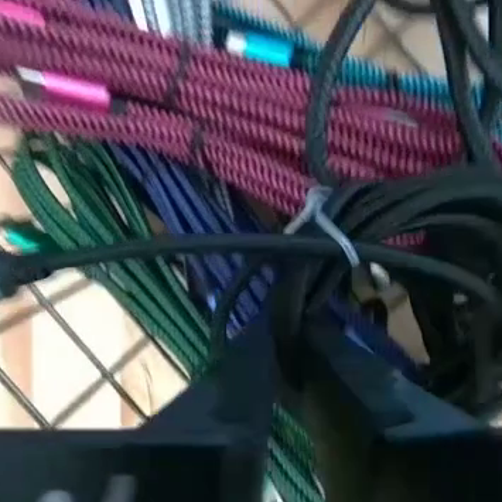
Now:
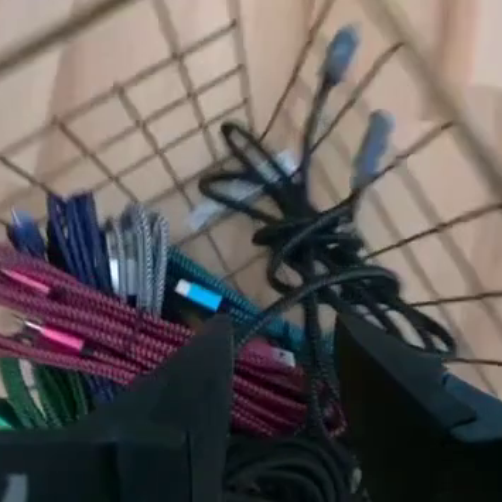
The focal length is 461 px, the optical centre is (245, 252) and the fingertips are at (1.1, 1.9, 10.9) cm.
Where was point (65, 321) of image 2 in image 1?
[75, 59]
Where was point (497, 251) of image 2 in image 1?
out of view
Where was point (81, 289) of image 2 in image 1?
[88, 11]
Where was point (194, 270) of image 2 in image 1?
[247, 17]
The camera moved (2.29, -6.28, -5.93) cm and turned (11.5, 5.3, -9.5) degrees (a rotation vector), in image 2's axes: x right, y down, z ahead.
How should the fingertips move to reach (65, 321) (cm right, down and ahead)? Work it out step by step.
Same point in image 1: (75, 59)
Lens distortion: small
Corrected for the turn = (75, 59) rotated by (-11.5, -5.3, 9.5) degrees = (64, 128)
Shift in y = 128 - 321 = -193 px
Pixels from centre = 128 - 252 = -124 px
Depth = (focal length * move down - pixels from centre * move ahead) / shift = (461 * (-6.28) - (-124) * (-5.93)) / (-193) = (-2895.08 - 735.32) / (-193) = -3630.4 / (-193) = 18.8 cm
Right of the camera = (x - centre x) * depth / focal length = (65 - 245) * 18.8 / 461 = -7.3 cm
Down from the camera = (y - centre y) * depth / focal length = (321 - 252) * 18.8 / 461 = 2.8 cm
From the fingertips = (right, down, depth) - fingertips = (-7.3, 2.8, 18.8) - (1.1, 1.9, 10.9) = (-8.4, 0.9, 7.9) cm
Between the fingers? no
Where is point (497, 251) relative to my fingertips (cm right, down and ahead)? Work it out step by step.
Same point in image 1: out of view, so can't triangulate
Depth by eye: about 25.4 cm
Right of the camera = (x - centre x) * depth / focal length = (497 - 245) * 25.4 / 461 = 13.9 cm
Down from the camera = (y - centre y) * depth / focal length = (251 - 252) * 25.4 / 461 = -0.1 cm
From the fingertips = (right, down, depth) - fingertips = (13.9, -0.1, 25.4) - (1.1, 1.9, 10.9) = (12.8, -2.0, 14.5) cm
Between the fingers? no
